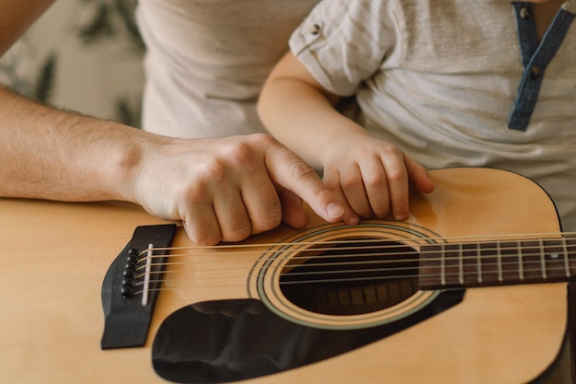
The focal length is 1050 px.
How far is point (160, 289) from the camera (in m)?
0.80
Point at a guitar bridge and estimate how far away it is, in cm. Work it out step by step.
Location: (134, 286)
Edges: (114, 347), (155, 226)
Size in the image = √((155 − 114)² + (347 − 226)²) = 128 px
True size ≈ 9.7 cm
Distance = focal length × true size ÷ size in the image = 1050 × 9.7 ÷ 128 = 79.6 cm
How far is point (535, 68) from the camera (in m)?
0.89
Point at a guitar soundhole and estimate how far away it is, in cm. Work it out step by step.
Location: (351, 276)
Edges: (280, 284), (416, 269)
Size in the image = √((416 − 280)² + (284 − 269)²) = 137 px
True size ≈ 10.9 cm
Distance = focal length × true size ÷ size in the image = 1050 × 10.9 ÷ 137 = 83.5 cm
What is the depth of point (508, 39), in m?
0.90
